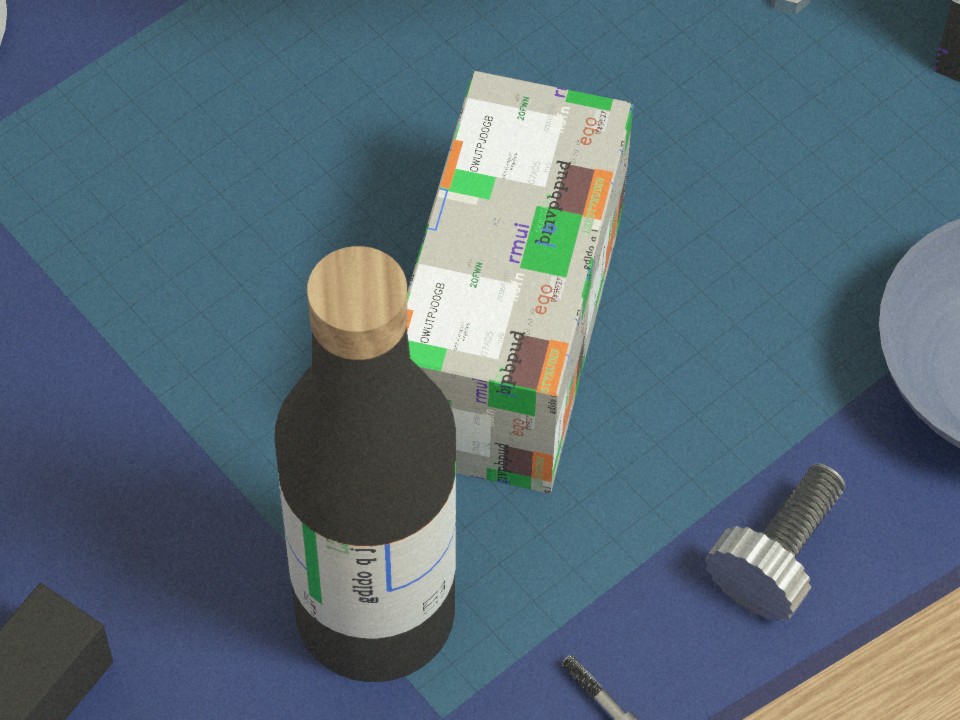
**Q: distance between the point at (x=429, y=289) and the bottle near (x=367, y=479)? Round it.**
It's about 14 centimeters.

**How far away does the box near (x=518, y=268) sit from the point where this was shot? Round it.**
Depth: 101 centimeters.

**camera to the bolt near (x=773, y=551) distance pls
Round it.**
Roughly 100 centimeters from the viewpoint.

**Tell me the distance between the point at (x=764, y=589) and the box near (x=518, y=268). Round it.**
~15 centimeters

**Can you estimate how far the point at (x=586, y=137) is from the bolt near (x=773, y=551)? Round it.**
About 17 centimeters.

